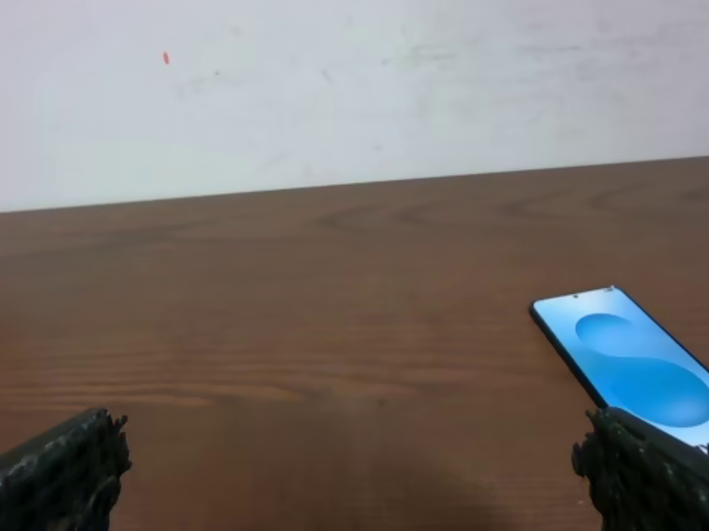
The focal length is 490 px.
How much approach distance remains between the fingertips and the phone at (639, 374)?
Roughly 0.170 m.
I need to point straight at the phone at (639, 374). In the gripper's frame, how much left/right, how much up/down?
Right by 0.181 m and down by 0.122 m.
